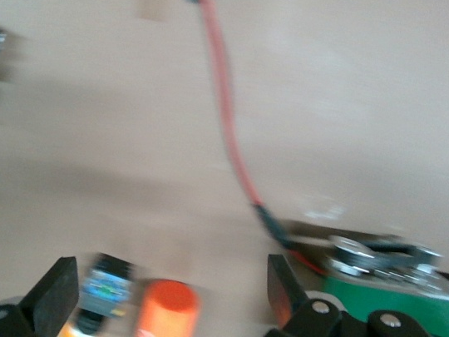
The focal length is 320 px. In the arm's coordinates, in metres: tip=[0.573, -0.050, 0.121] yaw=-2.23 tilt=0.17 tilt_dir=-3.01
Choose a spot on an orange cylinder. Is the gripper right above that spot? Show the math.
Orange cylinder: pixel (170, 305)
Going straight down, the gripper lands at: (165, 180)
Gap right in the picture ≈ 0.000 m
Gap up in the picture ≈ -0.104 m
Picture right, in the arm's axes = (cos(yaw), sin(yaw)) = (cos(-2.23), sin(-2.23)) = (-0.612, -0.790)
Picture up, in the arm's axes = (-sin(yaw), cos(yaw)) = (0.790, -0.612)
Move = gap right * picture right + gap up * picture up = 0.000 * (-0.612, -0.790) + (-0.104) * (0.790, -0.612) = (-0.082, 0.064) m
Target = tip + move = (0.573, -0.050) + (-0.082, 0.064) = (0.491, 0.014) m
Distance to move = sqrt((-0.082)^2 + 0.064^2) = 0.104 m
Lined up (within 0.02 m)? 0.104 >= 0.02, so no
